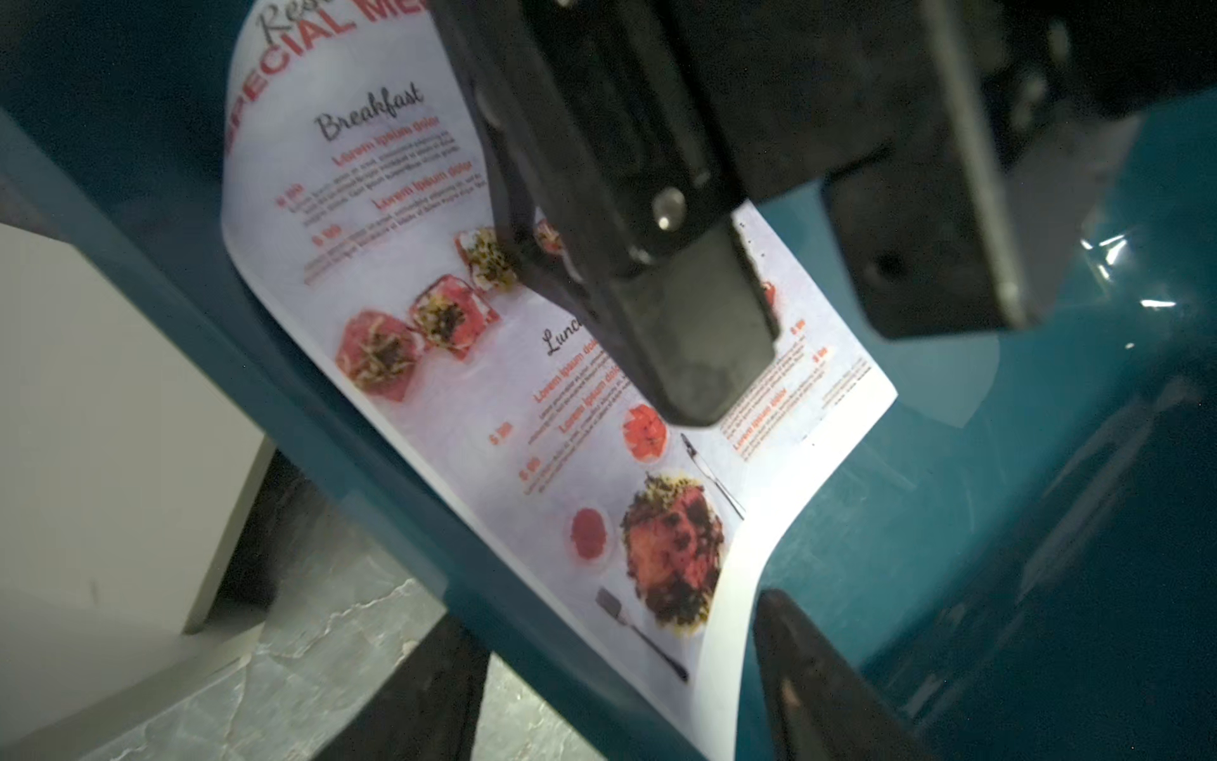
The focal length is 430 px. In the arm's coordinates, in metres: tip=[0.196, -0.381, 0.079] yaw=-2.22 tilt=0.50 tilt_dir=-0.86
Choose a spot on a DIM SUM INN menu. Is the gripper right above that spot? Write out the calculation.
DIM SUM INN menu: pixel (636, 513)
Spot straight below the gripper: (603, 568)
Error right in the image ≈ 0.010 m
Error up in the image ≈ 0.013 m
Image right, in the arm's axes = (cos(yaw), sin(yaw)) = (cos(-2.22), sin(-2.22)) = (-0.605, -0.797)
Image up, in the arm's axes = (-sin(yaw), cos(yaw)) = (0.797, -0.605)
Move = error right × image right + error up × image up = 0.010 × (-0.605, -0.797) + 0.013 × (0.797, -0.605) = (0.004, -0.016) m
New position = tip + move = (0.196, -0.381) + (0.004, -0.016) = (0.200, -0.397) m
Distance to move = √(0.004² + (-0.016)²) = 0.016 m
Lined up (within 0.02 m)? 0.016 < 0.02, so yes
